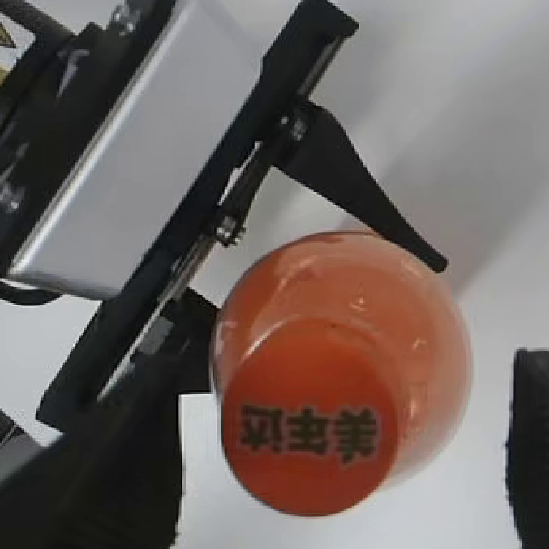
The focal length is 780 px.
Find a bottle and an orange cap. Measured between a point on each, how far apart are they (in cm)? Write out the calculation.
Bottle: pixel (341, 345), depth ≈ 12.1 cm
Orange cap: pixel (310, 427), depth ≈ 11.7 cm
Offset across the image ≈ 1.3 cm
Depth offset = 12.1 - 11.7 = 0.4 cm
Distance = √(offset across the image² + depth offset²) = √(1.3² + 0.4²) = 1.4 cm
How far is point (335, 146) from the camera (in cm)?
24.4
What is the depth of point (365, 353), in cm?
12.1
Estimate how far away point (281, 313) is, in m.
0.15
